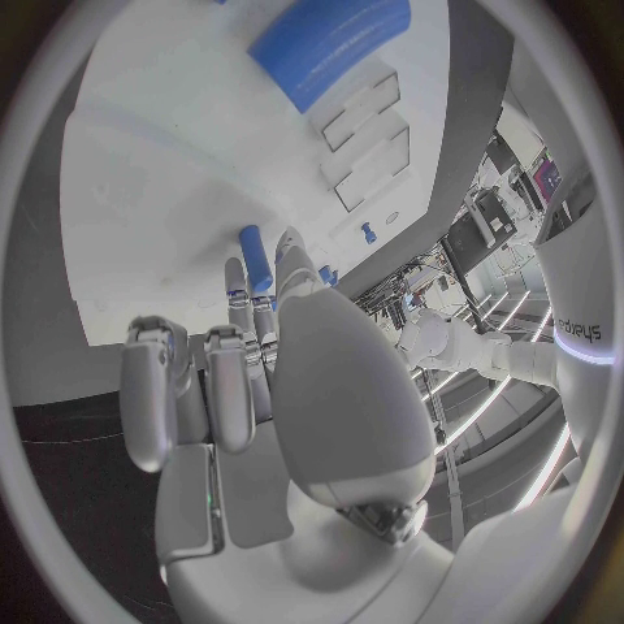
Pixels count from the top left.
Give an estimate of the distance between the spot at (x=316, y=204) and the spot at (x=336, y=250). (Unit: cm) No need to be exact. It's about 9 cm.
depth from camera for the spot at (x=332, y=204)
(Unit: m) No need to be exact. Its depth is about 0.16 m.
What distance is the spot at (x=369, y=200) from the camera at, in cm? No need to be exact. About 17 cm from the camera.
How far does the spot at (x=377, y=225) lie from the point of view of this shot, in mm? Roughly 226 mm.
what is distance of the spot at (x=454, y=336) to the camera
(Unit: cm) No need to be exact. Depth: 32 cm.
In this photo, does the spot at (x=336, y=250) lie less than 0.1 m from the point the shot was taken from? No.
